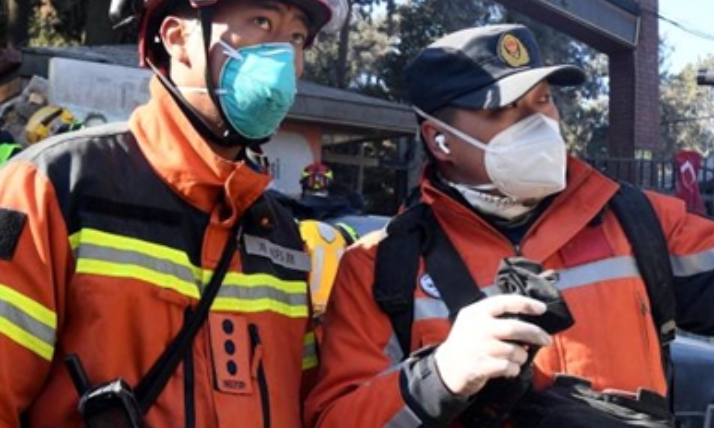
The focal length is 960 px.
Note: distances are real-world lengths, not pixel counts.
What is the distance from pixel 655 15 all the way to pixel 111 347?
16.0 metres

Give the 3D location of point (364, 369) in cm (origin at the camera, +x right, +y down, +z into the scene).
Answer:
(2, 32, 193)

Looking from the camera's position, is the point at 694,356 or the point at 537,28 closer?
the point at 694,356

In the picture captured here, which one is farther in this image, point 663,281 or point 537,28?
point 537,28

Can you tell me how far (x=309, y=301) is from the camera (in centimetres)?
207

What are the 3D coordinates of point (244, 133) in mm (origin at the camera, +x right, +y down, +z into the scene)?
(-221, -158, 1909)

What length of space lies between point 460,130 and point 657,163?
1272 centimetres

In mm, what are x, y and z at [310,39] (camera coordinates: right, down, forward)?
(-100, -378, 2108)

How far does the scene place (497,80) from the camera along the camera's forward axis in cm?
216

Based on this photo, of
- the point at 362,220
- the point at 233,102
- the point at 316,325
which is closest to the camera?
the point at 233,102

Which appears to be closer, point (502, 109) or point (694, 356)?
point (502, 109)

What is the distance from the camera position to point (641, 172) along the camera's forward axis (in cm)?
1457

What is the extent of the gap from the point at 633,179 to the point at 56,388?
13.7 m

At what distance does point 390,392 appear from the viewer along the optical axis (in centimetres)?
179

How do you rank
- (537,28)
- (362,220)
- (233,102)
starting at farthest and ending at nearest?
(537,28) → (362,220) → (233,102)

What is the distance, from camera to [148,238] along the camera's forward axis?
177cm

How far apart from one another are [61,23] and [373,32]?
14099 mm

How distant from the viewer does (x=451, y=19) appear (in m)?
24.1

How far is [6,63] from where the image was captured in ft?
37.5

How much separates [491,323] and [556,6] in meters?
14.1

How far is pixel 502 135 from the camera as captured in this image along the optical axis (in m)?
2.14

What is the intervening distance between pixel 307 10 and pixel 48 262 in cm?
75

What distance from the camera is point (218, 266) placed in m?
1.83
